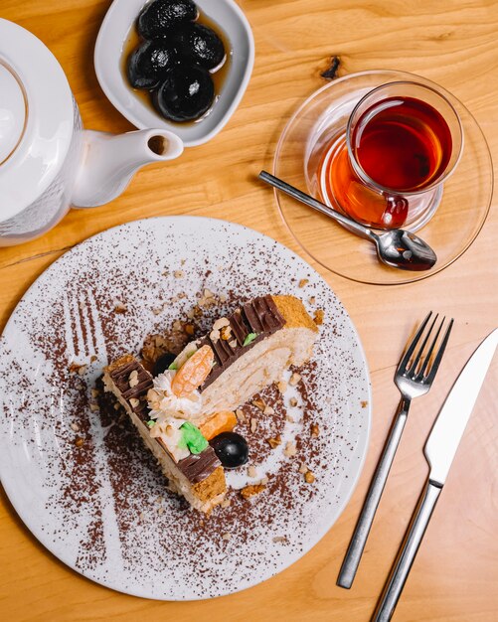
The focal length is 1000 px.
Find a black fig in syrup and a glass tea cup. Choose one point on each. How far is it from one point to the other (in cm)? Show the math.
Black fig in syrup: pixel (185, 93), depth ≈ 62.2 cm
Glass tea cup: pixel (393, 157), depth ≈ 62.0 cm
Gap across the image ≈ 13.5 cm
Depth gap = 62.2 - 62.0 = 0.2 cm
Total distance = √(gap across the image² + depth gap²) = √(13.5² + 0.2²) = 13.5 cm
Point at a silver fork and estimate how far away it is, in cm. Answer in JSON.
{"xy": [411, 388], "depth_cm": 64.6}
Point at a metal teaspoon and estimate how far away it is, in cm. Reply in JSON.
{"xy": [385, 242], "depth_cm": 63.7}
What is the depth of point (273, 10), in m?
0.657
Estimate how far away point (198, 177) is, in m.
0.655
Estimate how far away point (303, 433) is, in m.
0.643
